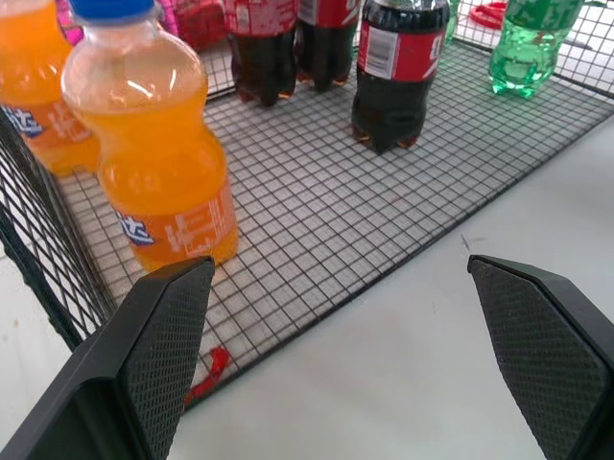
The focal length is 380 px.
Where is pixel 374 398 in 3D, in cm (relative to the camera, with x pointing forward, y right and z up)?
(18.3, 3.3, -8.1)

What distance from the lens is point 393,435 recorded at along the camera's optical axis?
0.17 metres

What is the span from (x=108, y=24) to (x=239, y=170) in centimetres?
17.2

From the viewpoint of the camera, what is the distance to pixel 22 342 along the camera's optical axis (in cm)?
20.1

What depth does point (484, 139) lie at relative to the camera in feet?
1.09

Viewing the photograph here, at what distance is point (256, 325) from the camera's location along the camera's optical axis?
0.21m

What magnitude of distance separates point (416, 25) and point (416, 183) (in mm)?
109

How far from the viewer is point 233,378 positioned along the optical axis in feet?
0.63

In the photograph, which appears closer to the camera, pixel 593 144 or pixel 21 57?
pixel 21 57

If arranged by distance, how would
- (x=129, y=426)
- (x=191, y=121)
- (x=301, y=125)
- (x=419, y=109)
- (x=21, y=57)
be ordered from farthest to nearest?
(x=301, y=125)
(x=419, y=109)
(x=21, y=57)
(x=191, y=121)
(x=129, y=426)

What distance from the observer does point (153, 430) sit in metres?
0.07

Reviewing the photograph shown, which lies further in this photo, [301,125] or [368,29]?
[301,125]

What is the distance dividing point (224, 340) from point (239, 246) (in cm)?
6.6

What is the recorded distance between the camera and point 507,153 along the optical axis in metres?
0.32

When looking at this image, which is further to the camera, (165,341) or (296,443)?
(296,443)

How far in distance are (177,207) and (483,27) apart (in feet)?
1.73

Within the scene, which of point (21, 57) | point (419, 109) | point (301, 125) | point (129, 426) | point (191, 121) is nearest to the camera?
point (129, 426)

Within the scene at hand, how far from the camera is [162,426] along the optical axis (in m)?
0.07

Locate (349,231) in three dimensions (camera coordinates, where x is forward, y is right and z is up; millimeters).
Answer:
(257, 29, 0)

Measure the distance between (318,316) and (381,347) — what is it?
0.04 metres

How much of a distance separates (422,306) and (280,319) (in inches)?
3.21

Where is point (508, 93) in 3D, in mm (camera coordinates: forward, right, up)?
(392, 213, 146)

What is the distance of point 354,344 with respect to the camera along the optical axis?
0.663 feet
